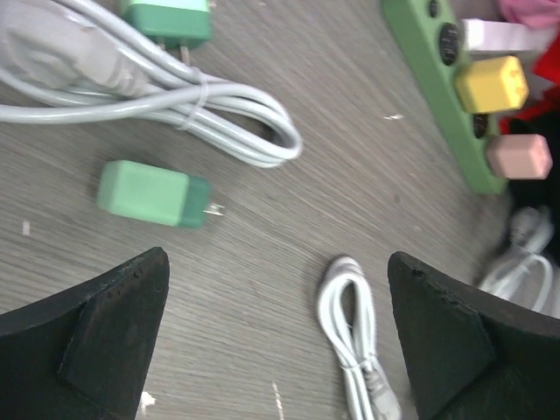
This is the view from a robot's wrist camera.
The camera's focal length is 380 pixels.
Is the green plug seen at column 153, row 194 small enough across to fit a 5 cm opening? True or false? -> true
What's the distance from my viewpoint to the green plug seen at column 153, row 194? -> about 17.7 cm
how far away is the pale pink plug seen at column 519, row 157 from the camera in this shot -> about 36.0 cm
